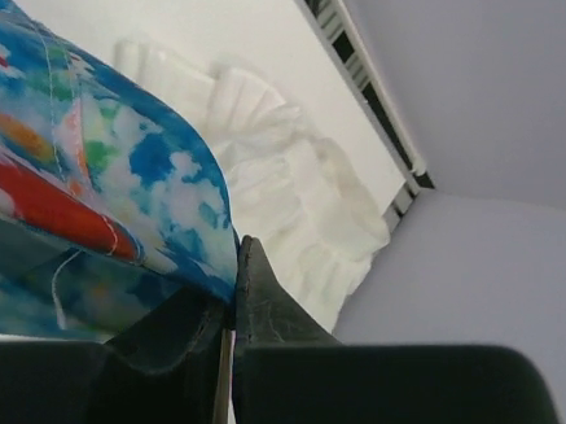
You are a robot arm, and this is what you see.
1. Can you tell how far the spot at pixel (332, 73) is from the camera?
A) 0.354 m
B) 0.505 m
B
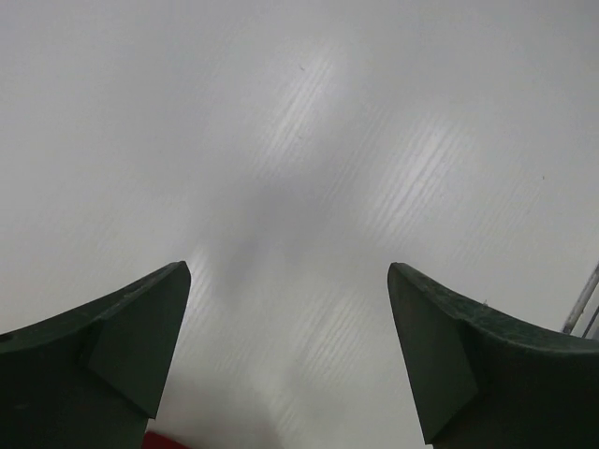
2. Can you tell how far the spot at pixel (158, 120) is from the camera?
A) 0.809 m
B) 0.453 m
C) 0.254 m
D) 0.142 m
C
